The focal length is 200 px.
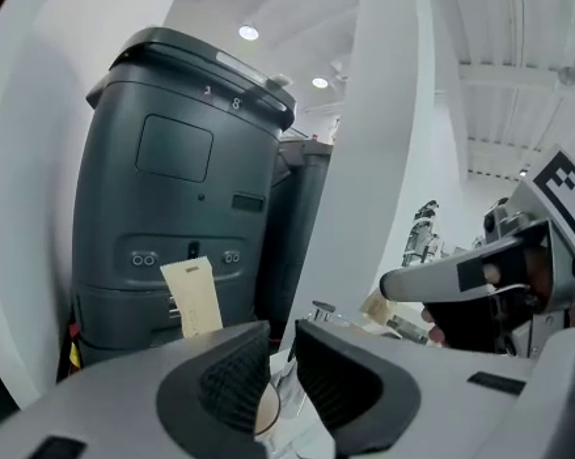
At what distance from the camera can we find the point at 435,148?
171.27 inches

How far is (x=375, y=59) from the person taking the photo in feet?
1.545

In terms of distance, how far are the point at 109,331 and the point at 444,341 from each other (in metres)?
0.631

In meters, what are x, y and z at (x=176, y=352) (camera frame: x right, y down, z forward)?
(-0.045, 0.050, 0.066)

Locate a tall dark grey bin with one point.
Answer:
(176, 200)

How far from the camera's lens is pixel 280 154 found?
899mm

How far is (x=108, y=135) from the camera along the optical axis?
0.930 feet

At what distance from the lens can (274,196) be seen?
92.4 cm

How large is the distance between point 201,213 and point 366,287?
45.2 centimetres

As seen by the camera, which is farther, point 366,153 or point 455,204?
point 455,204

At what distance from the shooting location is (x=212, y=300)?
0.561 feet

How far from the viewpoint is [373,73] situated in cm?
47.9

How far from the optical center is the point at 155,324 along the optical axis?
421mm

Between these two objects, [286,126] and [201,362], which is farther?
[286,126]

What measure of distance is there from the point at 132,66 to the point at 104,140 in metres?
0.168

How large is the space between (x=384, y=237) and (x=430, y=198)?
5.452 m

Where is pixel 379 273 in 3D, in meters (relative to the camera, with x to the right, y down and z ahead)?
(0.234, 0.114, 0.477)

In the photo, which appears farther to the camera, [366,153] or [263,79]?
[366,153]
